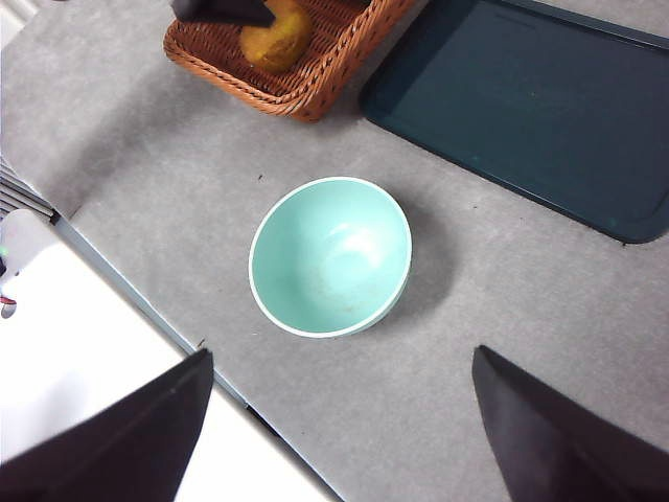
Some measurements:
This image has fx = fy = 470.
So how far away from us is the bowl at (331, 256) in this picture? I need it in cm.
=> 38.6 centimetres
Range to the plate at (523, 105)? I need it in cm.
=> 38.2 centimetres
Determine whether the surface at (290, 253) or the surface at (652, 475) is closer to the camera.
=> the surface at (652, 475)
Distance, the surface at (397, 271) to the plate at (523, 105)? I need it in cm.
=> 17.3 centimetres
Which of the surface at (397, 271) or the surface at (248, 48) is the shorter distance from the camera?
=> the surface at (397, 271)
